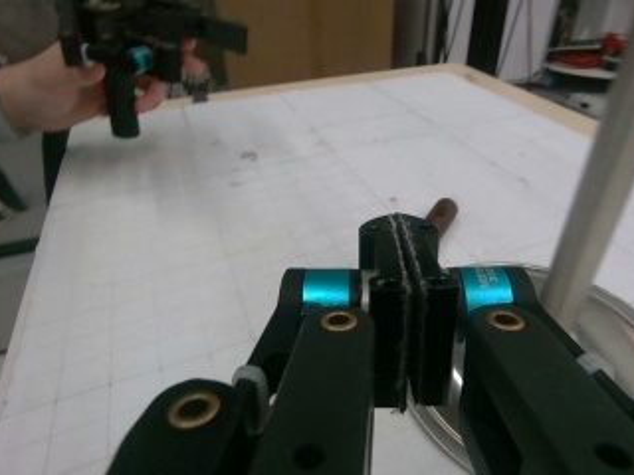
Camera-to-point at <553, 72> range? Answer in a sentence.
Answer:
From the lens, the point at <553, 72> is about 254.8 cm away.
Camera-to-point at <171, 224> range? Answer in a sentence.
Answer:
From the lens, the point at <171, 224> is about 33.8 cm away.
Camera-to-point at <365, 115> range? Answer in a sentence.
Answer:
From the lens, the point at <365, 115> is about 50.8 cm away.
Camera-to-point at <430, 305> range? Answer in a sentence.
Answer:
From the lens, the point at <430, 305> is about 7.5 cm away.
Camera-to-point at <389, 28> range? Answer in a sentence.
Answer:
From the lens, the point at <389, 28> is about 200.6 cm away.
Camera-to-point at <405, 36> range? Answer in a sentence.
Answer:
From the lens, the point at <405, 36> is about 235.9 cm away.
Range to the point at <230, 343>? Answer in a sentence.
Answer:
The camera is separated from the point at <230, 343> by 23.6 cm.
